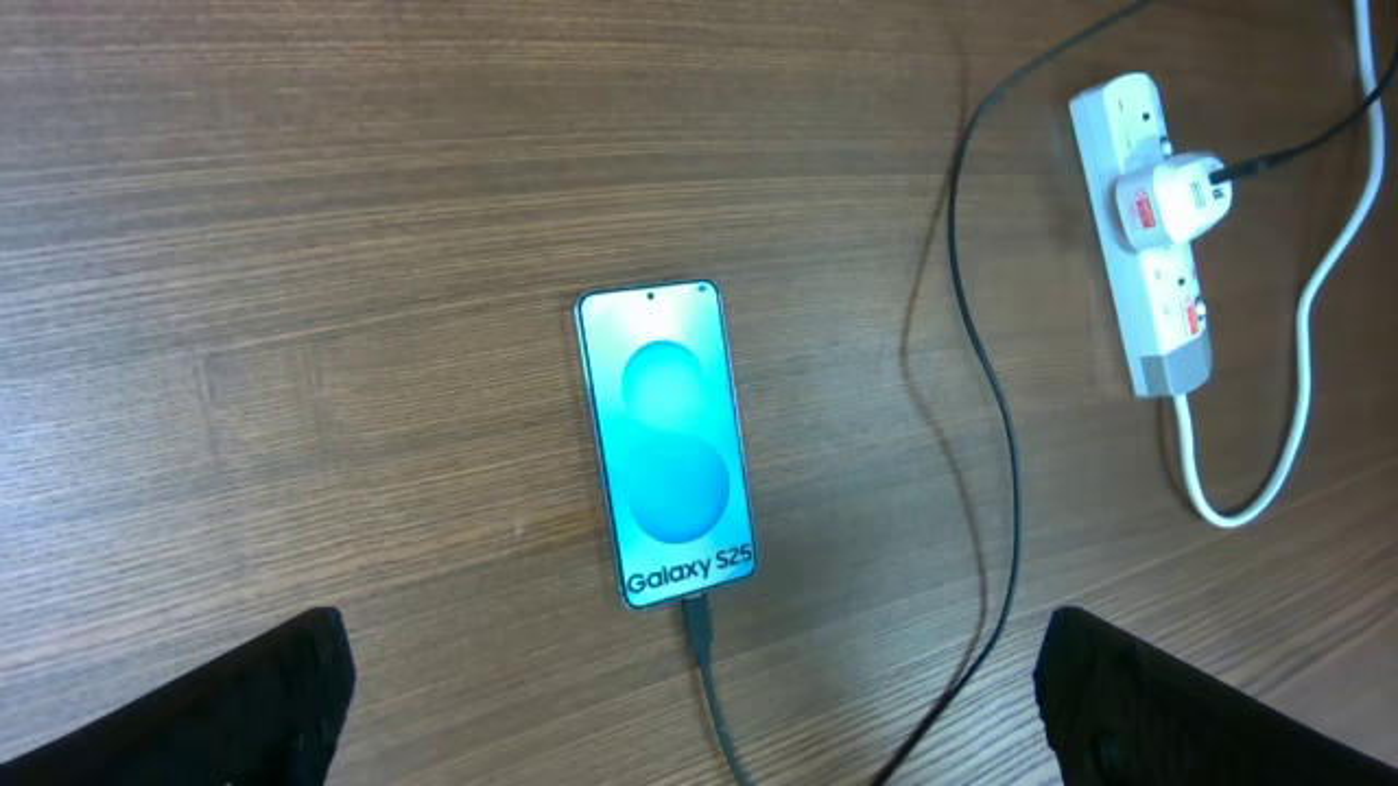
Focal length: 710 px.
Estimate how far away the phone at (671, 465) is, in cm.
33.0
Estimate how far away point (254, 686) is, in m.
0.073
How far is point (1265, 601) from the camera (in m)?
0.543
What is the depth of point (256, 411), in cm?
26.9
